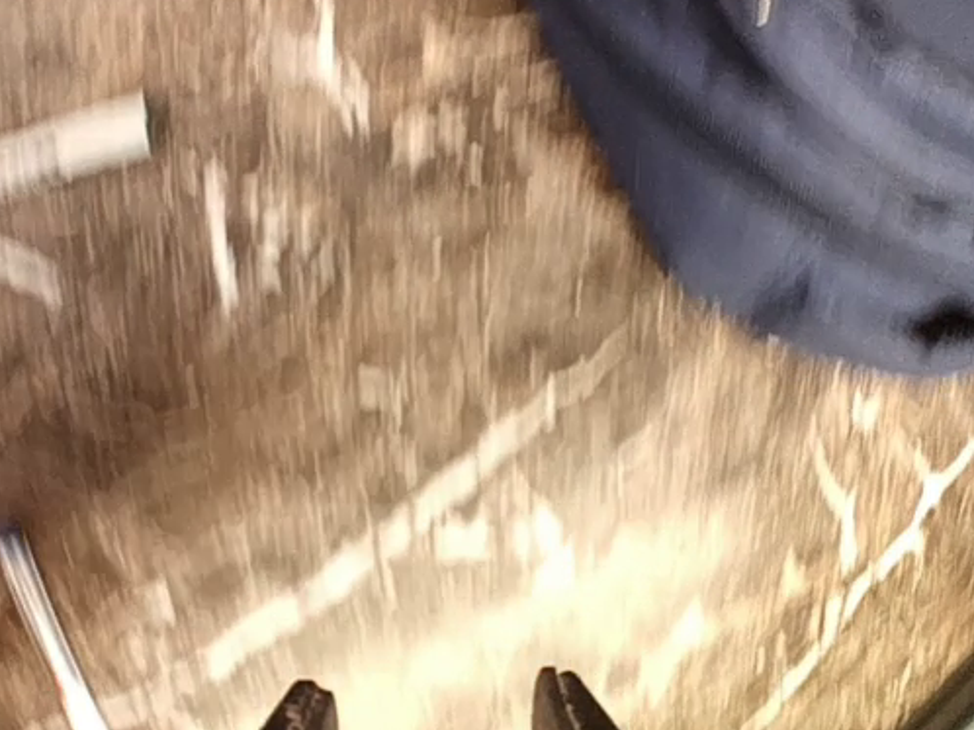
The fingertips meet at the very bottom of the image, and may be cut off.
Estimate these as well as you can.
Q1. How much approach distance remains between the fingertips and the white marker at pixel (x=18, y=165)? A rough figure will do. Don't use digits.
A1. Thirteen centimetres

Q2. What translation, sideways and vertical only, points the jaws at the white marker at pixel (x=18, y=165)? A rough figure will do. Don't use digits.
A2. Left: thirteen centimetres, up: seven centimetres

